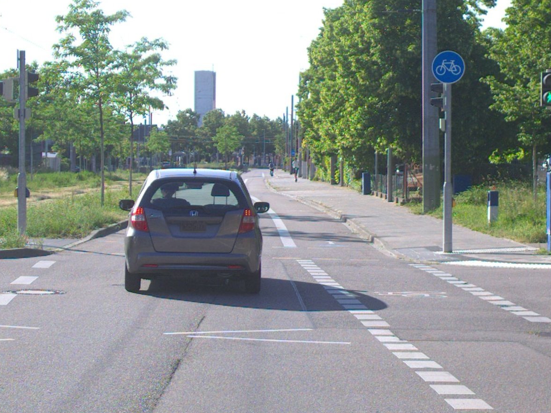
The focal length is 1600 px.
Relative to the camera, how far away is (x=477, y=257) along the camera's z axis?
28.9m

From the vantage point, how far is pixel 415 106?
182 feet

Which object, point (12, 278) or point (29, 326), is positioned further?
point (12, 278)

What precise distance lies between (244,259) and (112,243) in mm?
13230

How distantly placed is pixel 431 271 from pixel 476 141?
97.6ft

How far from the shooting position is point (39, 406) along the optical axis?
10388 millimetres

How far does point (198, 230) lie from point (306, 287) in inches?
125

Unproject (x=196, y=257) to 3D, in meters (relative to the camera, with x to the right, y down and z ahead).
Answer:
(-0.91, 0.58, 18.38)

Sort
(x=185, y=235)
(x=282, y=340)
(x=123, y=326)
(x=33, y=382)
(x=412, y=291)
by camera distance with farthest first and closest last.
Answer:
(x=412, y=291)
(x=185, y=235)
(x=123, y=326)
(x=282, y=340)
(x=33, y=382)

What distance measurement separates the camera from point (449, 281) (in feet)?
74.9

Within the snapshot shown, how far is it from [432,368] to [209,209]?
20.8ft

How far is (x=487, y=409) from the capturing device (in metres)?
10.4

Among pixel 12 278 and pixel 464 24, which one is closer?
pixel 12 278

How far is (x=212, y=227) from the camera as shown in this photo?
1846 centimetres

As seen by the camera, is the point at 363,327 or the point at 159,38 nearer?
the point at 363,327

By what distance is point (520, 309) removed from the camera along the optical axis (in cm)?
1839

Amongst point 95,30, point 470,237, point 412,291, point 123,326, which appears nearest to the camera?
point 123,326

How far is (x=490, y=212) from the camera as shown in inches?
1706

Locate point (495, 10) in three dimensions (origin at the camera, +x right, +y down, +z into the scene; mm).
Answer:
(7941, -7055, 57734)

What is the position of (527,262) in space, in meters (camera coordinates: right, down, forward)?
(4.23, 0.93, 26.89)

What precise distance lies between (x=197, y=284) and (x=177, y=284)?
1.39 ft

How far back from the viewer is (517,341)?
49.0 ft

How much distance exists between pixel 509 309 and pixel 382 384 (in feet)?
23.8
